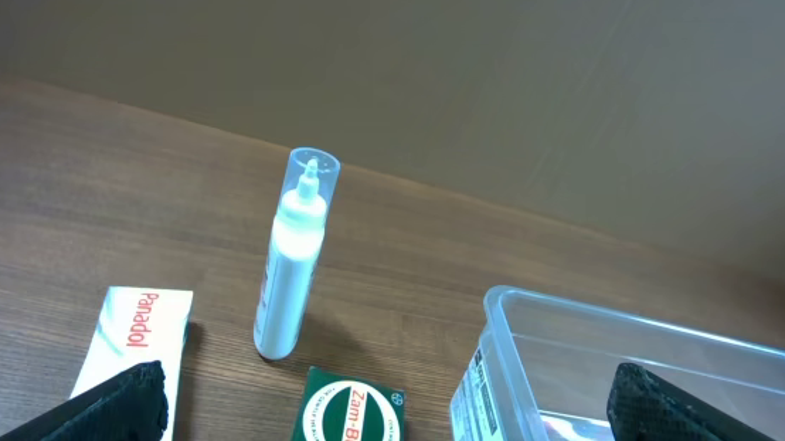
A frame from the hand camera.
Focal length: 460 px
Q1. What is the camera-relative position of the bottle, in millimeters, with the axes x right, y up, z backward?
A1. (-44, 29, -255)

